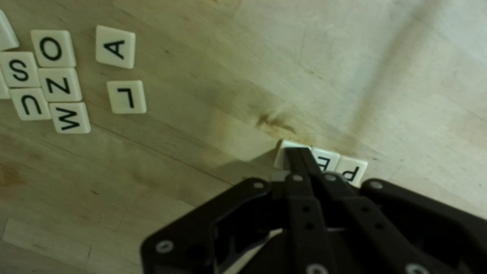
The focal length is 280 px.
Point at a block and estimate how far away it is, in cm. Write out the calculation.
Pixel: (115, 40)
Opposite edges: (111, 65), (118, 29)
Apparent size = sqrt((118 - 111)^2 + (65 - 29)^2) = 37 px
Actual size ≈ 1.9 cm
Distance from the camera = focal length * actual size / apparent size = 280 * 1.9 / 37 = 14.4 cm
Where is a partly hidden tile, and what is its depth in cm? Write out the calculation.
Pixel: (31, 105)
Opposite edges: (14, 105), (47, 103)
Apparent size = sqrt((47 - 14)^2 + (105 - 103)^2) = 33 px
Actual size ≈ 1.9 cm
Distance from the camera = focal length * actual size / apparent size = 280 * 1.9 / 33 = 16.1 cm
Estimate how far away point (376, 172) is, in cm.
17.9
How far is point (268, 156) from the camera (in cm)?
17.4
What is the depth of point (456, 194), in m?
0.185
